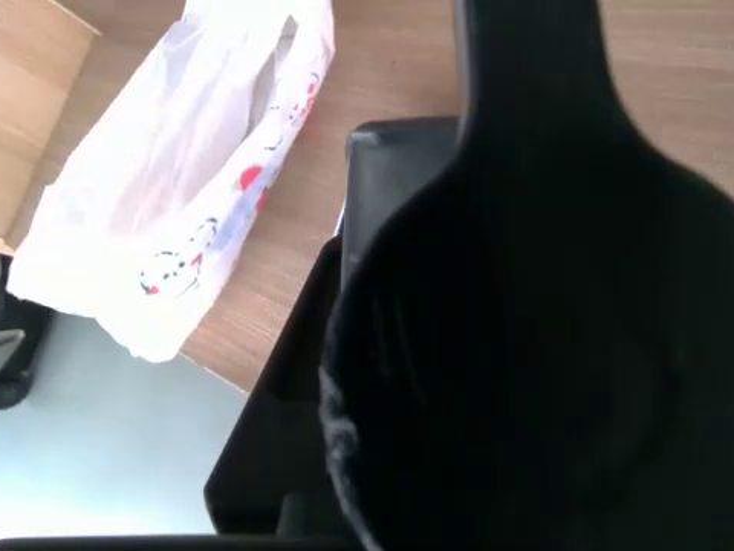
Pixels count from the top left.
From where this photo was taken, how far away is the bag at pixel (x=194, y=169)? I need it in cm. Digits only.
51.5
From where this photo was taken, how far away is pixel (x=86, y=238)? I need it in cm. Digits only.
46.9
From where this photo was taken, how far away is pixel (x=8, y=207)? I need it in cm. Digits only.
71.1
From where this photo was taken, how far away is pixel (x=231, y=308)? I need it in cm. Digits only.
47.1
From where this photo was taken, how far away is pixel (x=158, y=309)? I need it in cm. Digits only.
44.6
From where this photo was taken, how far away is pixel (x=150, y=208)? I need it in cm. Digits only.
49.9
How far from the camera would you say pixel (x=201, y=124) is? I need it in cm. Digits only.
51.1
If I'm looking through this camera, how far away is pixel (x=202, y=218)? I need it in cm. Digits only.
42.3
